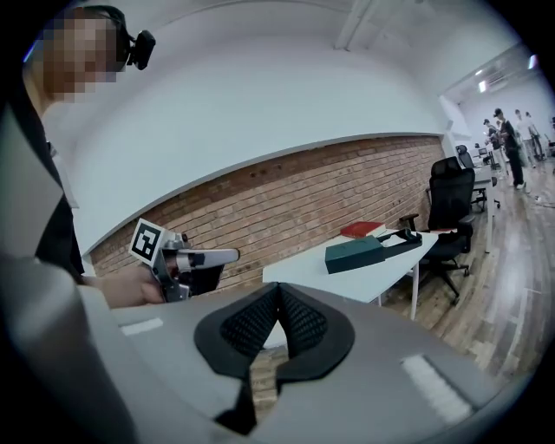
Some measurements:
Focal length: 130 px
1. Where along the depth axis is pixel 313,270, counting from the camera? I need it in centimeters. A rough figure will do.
About 61 centimeters.
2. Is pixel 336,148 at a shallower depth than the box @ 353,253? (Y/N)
N.
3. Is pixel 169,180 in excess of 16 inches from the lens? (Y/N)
Y.
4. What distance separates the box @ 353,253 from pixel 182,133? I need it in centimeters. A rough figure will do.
About 121 centimeters.
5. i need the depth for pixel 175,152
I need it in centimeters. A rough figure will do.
About 67 centimeters.
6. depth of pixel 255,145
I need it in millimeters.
About 735 millimeters.
